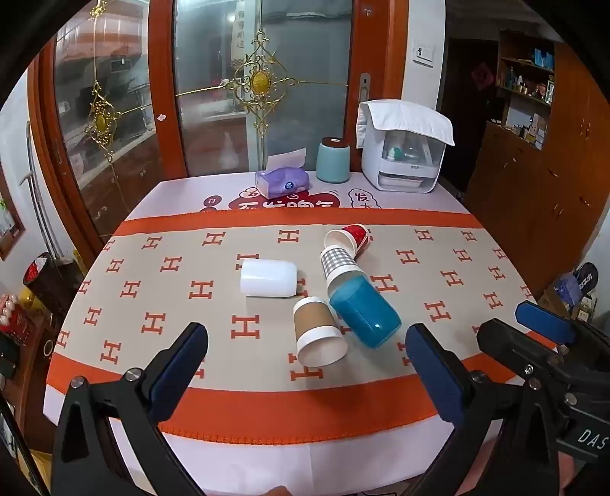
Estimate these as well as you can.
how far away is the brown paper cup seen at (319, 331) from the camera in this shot 28.5 centimeters
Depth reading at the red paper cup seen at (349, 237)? 42.6 centimeters
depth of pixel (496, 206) 155.1 centimeters
